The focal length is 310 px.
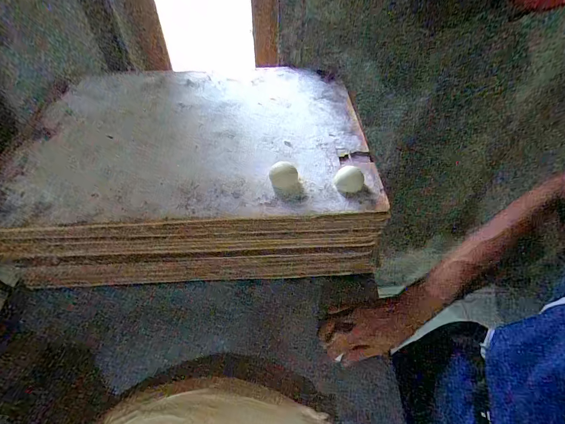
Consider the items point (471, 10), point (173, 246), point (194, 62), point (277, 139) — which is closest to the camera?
point (471, 10)

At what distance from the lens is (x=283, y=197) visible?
0.467 metres

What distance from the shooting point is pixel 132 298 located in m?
0.535

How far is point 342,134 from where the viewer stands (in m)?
0.569

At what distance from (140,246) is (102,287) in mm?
123

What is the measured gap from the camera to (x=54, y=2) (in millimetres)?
660

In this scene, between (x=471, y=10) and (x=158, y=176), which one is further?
(x=158, y=176)

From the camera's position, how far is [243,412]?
401 millimetres

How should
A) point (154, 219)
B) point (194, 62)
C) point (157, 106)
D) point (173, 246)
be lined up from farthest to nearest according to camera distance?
point (194, 62)
point (157, 106)
point (173, 246)
point (154, 219)

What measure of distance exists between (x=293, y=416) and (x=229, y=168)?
36.6 cm

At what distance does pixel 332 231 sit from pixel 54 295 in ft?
1.544

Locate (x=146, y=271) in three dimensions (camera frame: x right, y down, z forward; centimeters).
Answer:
(-23.3, 10.2, 53.7)

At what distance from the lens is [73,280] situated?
1.757ft

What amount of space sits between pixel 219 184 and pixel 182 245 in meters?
0.113

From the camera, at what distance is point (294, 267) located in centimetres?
54.4

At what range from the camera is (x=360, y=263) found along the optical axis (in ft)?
1.782

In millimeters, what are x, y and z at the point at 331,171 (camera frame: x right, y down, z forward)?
(78, -65, 504)

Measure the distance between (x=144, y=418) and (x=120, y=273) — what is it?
230 millimetres

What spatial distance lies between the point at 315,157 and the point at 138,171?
0.296 m

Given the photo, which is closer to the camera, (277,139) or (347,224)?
(347,224)

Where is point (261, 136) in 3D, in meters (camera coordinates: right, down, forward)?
(-0.037, -0.135, 0.563)

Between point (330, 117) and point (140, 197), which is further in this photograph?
point (330, 117)

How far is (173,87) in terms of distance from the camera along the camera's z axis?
70.0 cm
